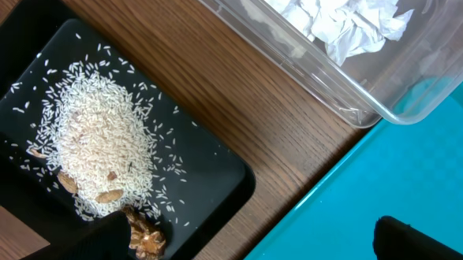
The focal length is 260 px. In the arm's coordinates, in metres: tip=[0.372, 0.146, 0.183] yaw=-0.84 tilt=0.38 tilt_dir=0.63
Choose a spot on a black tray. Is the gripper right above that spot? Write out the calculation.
Black tray: at (41, 27)
Where the gripper would land: (245, 152)
Offset right in the picture ≈ -0.202 m
Offset up in the picture ≈ 0.128 m
Picture right, in the arm's axes = (cos(yaw), sin(yaw)) = (cos(-0.84), sin(-0.84)) = (0.667, -0.745)
Picture up, in the arm's axes = (-sin(yaw), cos(yaw)) = (0.745, 0.667)
Move = offset right * picture right + offset up * picture up = -0.202 * (0.667, -0.745) + 0.128 * (0.745, 0.667) = (-0.039, 0.236) m
New position = tip + move = (0.372, 0.146) + (-0.039, 0.236) = (0.333, 0.382) m
Length of the move = sqrt((-0.039)^2 + 0.236^2) = 0.239 m
Lined up (within 0.02 m)? 0.239 >= 0.02, so no
